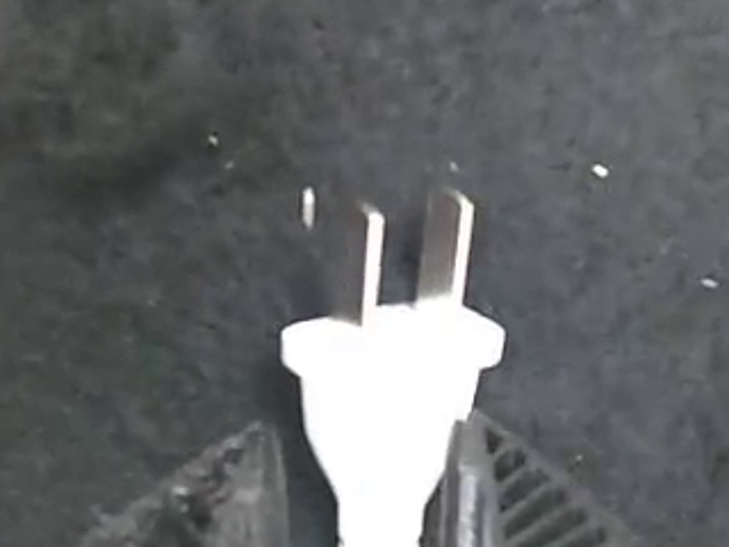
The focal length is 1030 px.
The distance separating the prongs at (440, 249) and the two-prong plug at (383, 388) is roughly 2 centimeters.
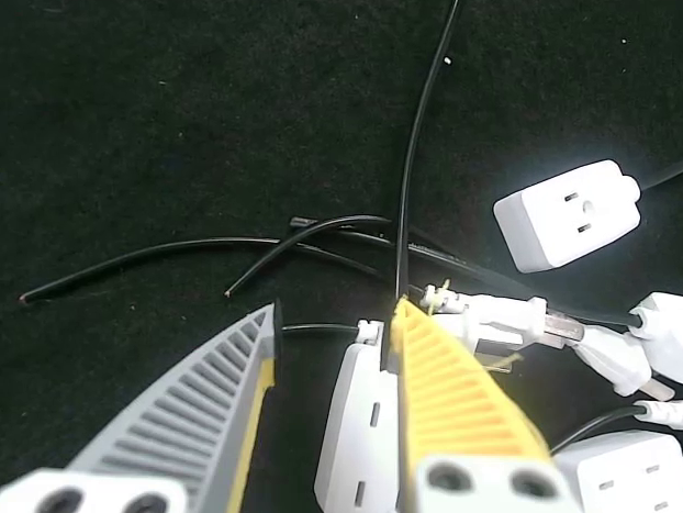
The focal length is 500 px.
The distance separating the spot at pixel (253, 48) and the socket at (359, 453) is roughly 14 centimeters.
